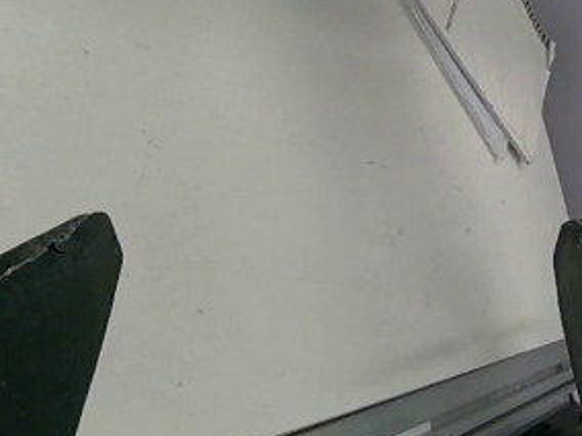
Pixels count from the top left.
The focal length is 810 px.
Give the 3D distance separating pixel (529, 213) and pixel (9, 166). Report lengths in mm. A rough figure will do.
531

Does pixel (255, 93) sit beyond the 790 millimetres mark from the camera? (yes/no)
No.

i need the depth for pixel (9, 166)
Report lengths in mm. A rough figure will do.
351

Do you think pixel (529, 213) or pixel (398, 248) is closer to the camera?
pixel (398, 248)

Check whether the distance from the camera to pixel (171, 434) is below 550 millimetres. (yes/no)
Yes.

Under 400 millimetres from the camera, pixel (527, 123)? (yes/no)
No.

Camera distance of pixel (529, 314)? Report lengths in mm. A rough figure will do.
702

